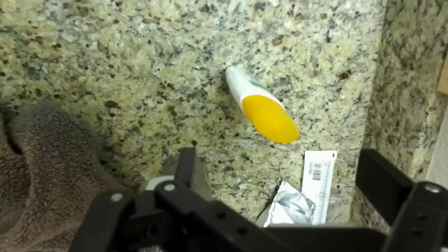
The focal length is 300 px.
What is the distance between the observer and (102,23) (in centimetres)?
25.7

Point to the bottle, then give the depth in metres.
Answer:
(268,115), 0.195 metres

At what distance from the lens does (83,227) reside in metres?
0.092

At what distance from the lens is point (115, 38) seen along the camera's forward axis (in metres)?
0.264

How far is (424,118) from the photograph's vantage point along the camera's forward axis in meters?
0.253

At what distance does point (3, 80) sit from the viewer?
0.879ft

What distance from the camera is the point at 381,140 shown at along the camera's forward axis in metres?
0.313

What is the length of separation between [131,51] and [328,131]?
0.225m

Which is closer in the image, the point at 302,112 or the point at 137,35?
the point at 137,35

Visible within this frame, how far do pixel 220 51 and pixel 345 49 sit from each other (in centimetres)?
12.4

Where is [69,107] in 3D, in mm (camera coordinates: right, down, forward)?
(-150, -18, 287)

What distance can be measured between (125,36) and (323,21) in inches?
7.22

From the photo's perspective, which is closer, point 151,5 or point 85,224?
point 85,224

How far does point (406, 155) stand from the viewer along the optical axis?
279mm

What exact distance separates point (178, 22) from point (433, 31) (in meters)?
0.209

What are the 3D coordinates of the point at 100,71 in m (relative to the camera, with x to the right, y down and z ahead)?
(-0.115, -0.050, 0.275)

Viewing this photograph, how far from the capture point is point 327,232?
0.309 ft
